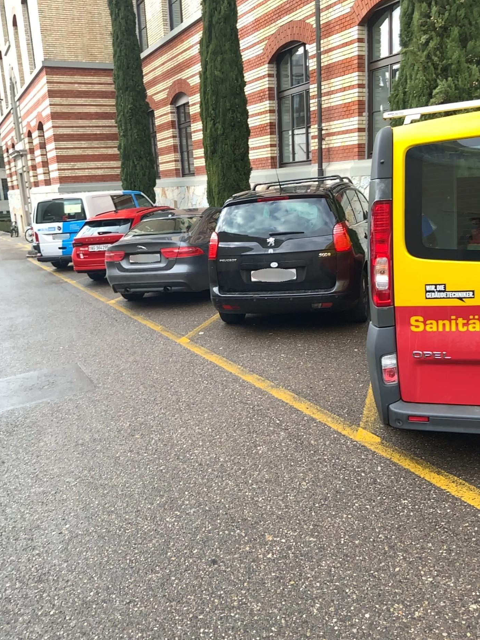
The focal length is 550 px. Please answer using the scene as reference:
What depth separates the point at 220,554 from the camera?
8.18 ft

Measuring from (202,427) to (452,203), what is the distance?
7.20ft

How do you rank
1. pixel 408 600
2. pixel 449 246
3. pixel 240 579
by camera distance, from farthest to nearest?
1. pixel 449 246
2. pixel 240 579
3. pixel 408 600

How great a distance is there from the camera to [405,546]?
242cm

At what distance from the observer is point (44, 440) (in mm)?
3813

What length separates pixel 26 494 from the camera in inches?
123

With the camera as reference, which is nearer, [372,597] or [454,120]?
[372,597]

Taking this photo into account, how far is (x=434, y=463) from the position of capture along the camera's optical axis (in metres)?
3.08

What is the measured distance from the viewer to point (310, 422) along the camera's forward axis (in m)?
3.78

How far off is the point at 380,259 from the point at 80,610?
217 cm

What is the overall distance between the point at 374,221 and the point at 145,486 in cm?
195

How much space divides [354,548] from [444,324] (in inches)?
47.4

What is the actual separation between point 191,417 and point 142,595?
1.80 m

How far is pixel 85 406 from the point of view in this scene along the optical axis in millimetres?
4319

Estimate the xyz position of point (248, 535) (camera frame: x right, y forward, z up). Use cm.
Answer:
(4, 260, -102)

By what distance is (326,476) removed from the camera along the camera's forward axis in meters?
3.06

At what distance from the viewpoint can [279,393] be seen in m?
4.32

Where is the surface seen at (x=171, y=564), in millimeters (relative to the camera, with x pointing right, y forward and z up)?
(-308, 2455, -1090)

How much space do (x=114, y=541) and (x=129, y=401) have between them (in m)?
1.79

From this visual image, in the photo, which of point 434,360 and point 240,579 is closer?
point 240,579

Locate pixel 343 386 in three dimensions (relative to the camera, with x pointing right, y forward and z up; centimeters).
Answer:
(83, 437, -53)

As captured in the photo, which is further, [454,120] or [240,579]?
[454,120]

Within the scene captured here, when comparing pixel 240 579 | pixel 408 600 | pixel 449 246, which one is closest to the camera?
pixel 408 600
